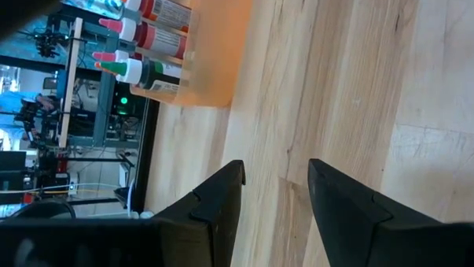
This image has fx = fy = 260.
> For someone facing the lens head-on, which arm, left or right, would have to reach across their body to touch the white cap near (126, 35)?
left
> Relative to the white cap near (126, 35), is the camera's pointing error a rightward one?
yes
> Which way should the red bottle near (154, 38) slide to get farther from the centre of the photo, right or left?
left
